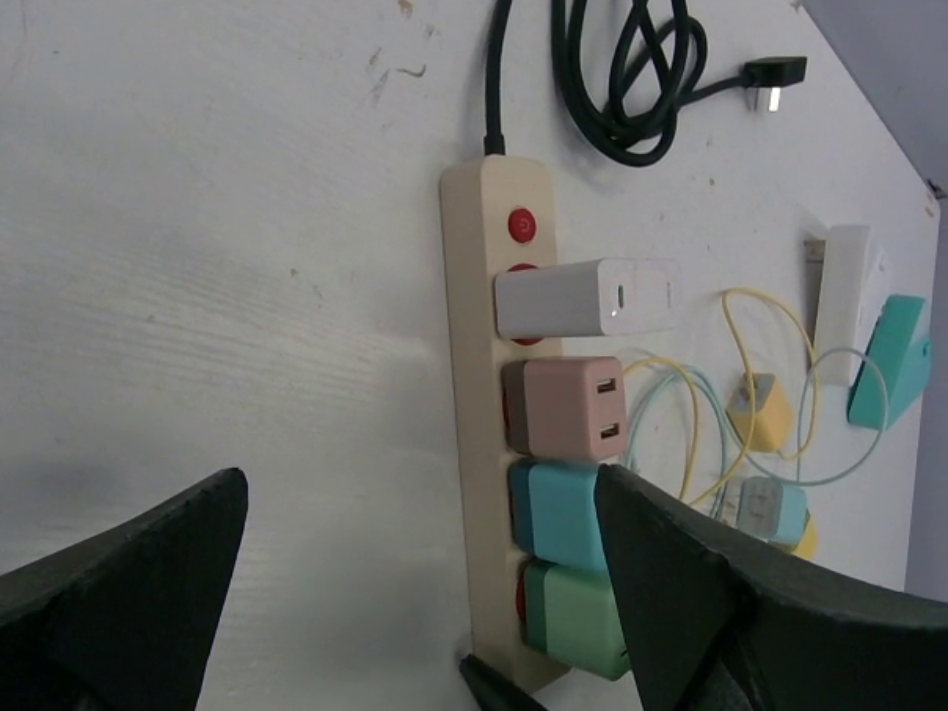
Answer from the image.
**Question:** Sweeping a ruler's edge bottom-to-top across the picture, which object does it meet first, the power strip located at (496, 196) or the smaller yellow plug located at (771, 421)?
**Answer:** the smaller yellow plug

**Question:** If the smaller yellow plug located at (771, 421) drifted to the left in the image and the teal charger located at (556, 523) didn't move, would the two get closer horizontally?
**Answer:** yes

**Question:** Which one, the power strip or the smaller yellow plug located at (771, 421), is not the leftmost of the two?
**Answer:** the smaller yellow plug

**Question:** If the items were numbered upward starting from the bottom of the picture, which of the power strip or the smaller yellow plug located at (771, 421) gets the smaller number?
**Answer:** the smaller yellow plug

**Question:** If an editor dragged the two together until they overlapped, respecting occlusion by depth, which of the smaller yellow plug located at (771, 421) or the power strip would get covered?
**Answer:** the smaller yellow plug

